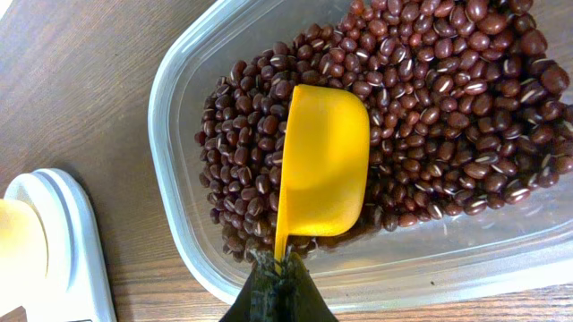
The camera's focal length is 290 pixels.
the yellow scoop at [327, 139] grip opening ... 3.1 centimeters
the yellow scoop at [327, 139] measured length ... 5.6 centimeters
